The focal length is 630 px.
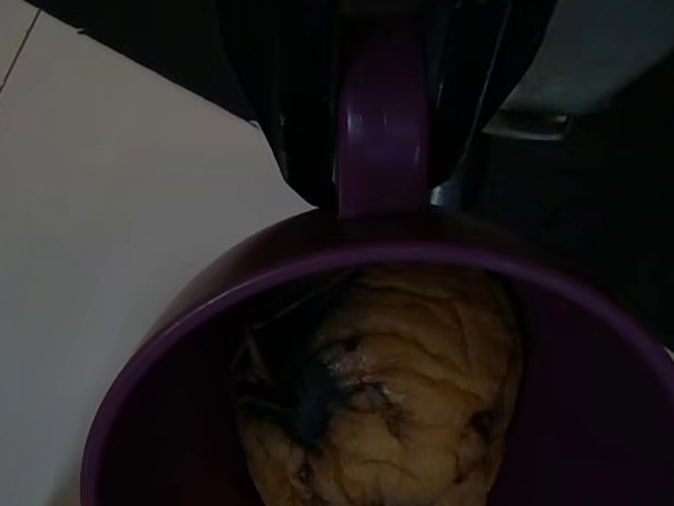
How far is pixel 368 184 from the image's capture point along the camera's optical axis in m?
0.082

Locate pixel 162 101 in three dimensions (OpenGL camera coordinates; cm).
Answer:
(-19.5, 16.9, -69.1)

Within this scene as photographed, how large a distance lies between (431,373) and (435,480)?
23mm

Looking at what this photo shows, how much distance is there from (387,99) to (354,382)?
2.66 inches

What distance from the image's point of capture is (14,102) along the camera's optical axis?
0.707 m

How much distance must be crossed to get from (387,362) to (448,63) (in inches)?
2.62

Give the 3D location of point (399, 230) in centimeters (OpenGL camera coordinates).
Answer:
(0.8, 0.3, -7.7)

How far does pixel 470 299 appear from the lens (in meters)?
0.130

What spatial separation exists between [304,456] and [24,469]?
71.1cm

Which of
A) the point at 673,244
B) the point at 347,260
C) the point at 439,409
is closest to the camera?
the point at 347,260

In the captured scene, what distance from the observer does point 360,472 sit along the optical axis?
12.9 cm

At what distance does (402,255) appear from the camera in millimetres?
74

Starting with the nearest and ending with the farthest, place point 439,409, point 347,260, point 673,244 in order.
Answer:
point 347,260
point 439,409
point 673,244

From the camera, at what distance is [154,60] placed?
0.691m

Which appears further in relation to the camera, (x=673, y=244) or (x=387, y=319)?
(x=673, y=244)

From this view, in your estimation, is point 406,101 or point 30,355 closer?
point 406,101

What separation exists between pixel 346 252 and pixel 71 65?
72.7 centimetres

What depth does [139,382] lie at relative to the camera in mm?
94

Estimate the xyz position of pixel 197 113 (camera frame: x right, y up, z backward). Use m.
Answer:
(-0.155, 0.154, -0.688)

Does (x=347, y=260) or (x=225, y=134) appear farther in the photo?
(x=225, y=134)

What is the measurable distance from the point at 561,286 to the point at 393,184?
0.024m

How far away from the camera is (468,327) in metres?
0.129

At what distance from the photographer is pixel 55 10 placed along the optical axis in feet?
2.288
